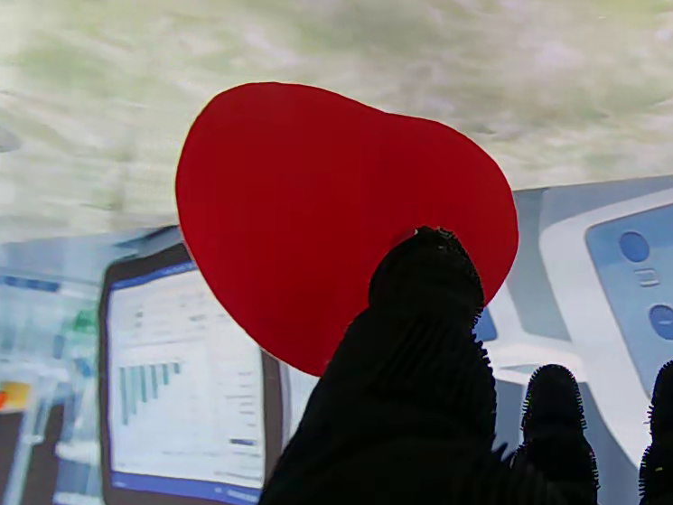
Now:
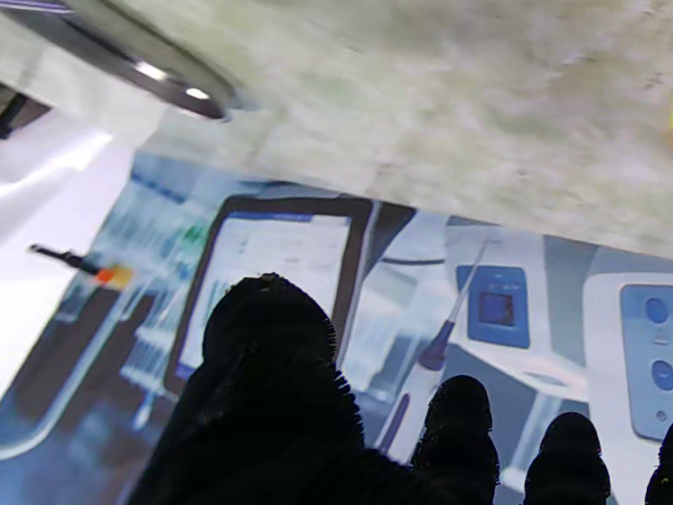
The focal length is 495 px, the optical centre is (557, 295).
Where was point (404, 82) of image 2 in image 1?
[148, 16]
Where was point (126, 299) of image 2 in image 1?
[32, 418]
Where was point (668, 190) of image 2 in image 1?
[606, 72]
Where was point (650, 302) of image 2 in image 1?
[625, 238]
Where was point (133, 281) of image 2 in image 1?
[33, 395]
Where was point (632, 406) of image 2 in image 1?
[639, 370]
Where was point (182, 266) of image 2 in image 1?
[81, 362]
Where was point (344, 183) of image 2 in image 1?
hidden
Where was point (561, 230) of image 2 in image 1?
hidden
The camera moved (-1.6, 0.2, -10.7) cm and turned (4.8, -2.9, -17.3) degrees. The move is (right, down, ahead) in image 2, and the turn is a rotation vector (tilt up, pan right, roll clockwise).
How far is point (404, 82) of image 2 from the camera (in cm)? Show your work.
Match in image 1: (148, 16)
Lens distortion: too large to triangulate
Depth by eye ≈ 31.5 cm
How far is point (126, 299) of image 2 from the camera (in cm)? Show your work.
Match in image 1: (32, 418)
Lens distortion: too large to triangulate
Depth by eye ≈ 86.8 cm
